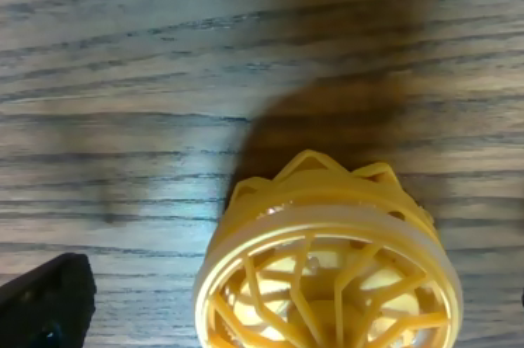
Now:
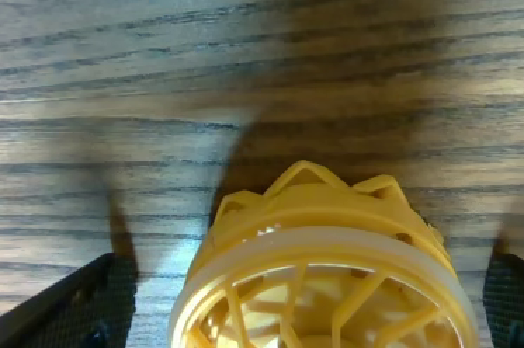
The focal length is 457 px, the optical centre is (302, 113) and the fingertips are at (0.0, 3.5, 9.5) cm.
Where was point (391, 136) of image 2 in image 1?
[386, 128]
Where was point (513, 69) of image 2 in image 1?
[492, 68]
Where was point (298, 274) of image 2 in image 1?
[305, 245]
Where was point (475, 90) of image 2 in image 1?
[459, 86]
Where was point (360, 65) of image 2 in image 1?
[357, 65]
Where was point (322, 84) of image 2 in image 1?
[324, 82]
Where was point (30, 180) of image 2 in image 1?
[64, 168]
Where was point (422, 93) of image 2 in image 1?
[412, 89]
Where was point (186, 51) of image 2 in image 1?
[204, 53]
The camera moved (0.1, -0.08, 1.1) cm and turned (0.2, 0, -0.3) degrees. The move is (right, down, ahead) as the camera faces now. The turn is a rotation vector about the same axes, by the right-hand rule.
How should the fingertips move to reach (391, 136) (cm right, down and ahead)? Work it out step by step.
In image 1: (386, 128)
Lens distortion: small
With the camera's turn undone = (386, 128) rotated by (-0.2, 0, 0.3) degrees = (386, 130)
Disparity in y = 130 - 136 = -6 px, too small to triangulate
Depth by eye ≈ 8.4 cm
Right of the camera = (x - centre x) * depth / focal length = (391 - 302) * 8.4 / 457 = 1.6 cm
Down from the camera = (y - centre y) * depth / focal length = (136 - 113) * 8.4 / 457 = 0.4 cm
From the fingertips = (right, down, depth) - fingertips = (1.6, 0.4, 8.4) - (0.0, 3.5, 9.5) = (1.6, -3.1, -1.1) cm
Would closing now pinch that exact spot? no
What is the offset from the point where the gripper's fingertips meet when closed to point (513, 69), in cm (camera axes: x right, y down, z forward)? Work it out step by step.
In image 1: (492, 68)
Lens distortion: small
With the camera's turn undone = (492, 68) rotated by (-0.2, 0, 0.3) degrees = (492, 71)
Disparity in x = 492 - 513 = -21 px
Pixels from centre = 492 - 302 = 190 px
Depth = (focal length * move right - pixels from centre * move ahead) / disparity = (457 * 0.1 - 190 * 1.1) / (-21) = (45.7 - 209) / (-21) = -163.3 / (-21) = 7.8 cm
Right of the camera = (x - centre x) * depth / focal length = (513 - 302) * 7.8 / 457 = 3.6 cm
Down from the camera = (y - centre y) * depth / focal length = (69 - 113) * 7.8 / 457 = -0.8 cm
From the fingertips = (right, down, depth) - fingertips = (3.6, -0.8, 7.8) - (0.0, 3.5, 9.5) = (3.6, -4.3, -1.7) cm
Would closing now pinch that exact spot? no
